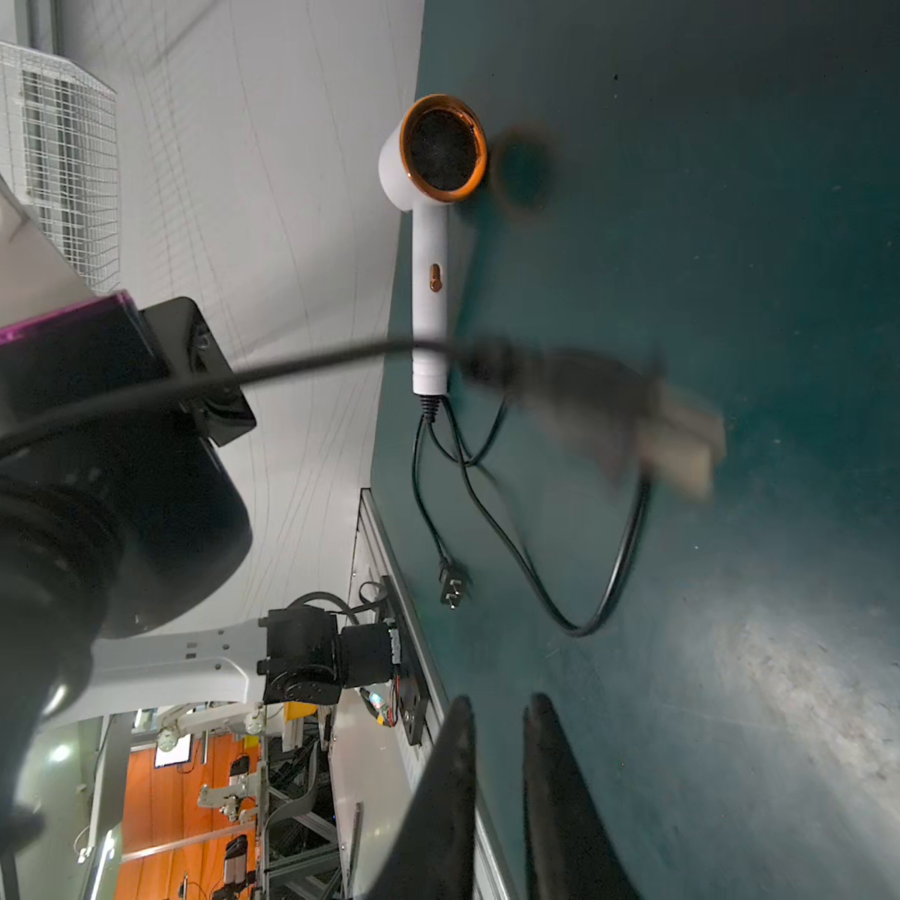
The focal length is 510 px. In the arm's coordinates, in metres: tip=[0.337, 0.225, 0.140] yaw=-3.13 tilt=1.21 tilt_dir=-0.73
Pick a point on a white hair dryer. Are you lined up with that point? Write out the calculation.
White hair dryer: pixel (436, 148)
Where the gripper would land if lowered straight down: (883, 668)
Error right in the picture ~ -0.260 m
Error up in the picture ~ 0.351 m
Picture right, in the arm's axes = (cos(yaw), sin(yaw)) = (cos(-3.13), sin(-3.13)) = (-1.000, -0.012)
Picture up, in the arm's axes = (-sin(yaw), cos(yaw)) = (0.012, -1.000)
Move = error right * picture right + error up * picture up = -0.260 * (-1.000, -0.012) + 0.351 * (0.012, -1.000) = (0.264, -0.348) m
Target = tip + move = (0.337, 0.225) + (0.264, -0.348) = (0.601, -0.123) m
Distance to move = sqrt(0.264**2 + (-0.348)**2) = 0.437 m
Lined up (within 0.02 m)? 0.437 >= 0.02, so no
